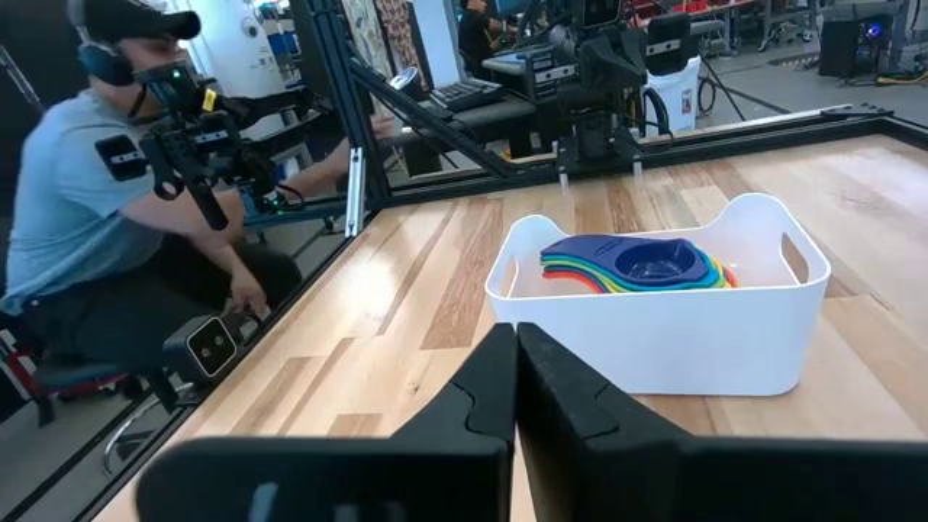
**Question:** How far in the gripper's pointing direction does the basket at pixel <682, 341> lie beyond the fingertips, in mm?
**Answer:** Approximately 149 mm.

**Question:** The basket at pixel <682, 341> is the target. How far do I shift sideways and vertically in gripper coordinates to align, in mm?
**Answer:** Right: 116 mm / down: 84 mm.

